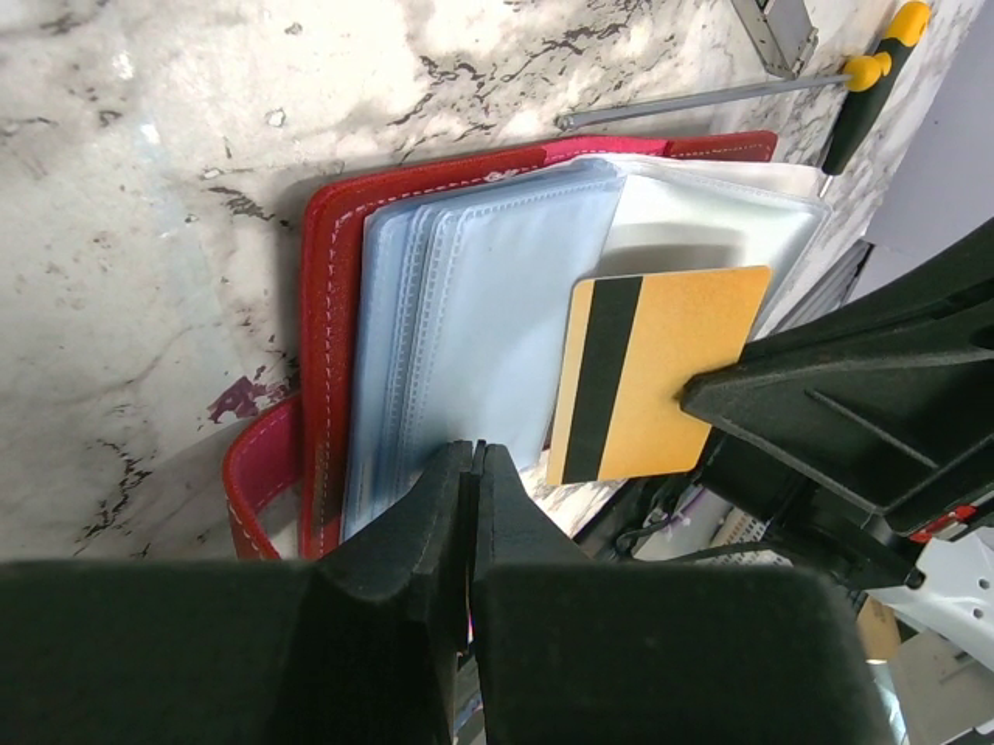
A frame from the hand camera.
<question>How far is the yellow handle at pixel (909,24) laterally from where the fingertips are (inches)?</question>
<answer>Right by 7.4 inches</answer>
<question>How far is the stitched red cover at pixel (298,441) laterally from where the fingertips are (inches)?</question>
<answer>Left by 1.3 inches</answer>
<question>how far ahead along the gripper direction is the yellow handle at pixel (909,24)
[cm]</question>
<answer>21.3 centimeters</answer>
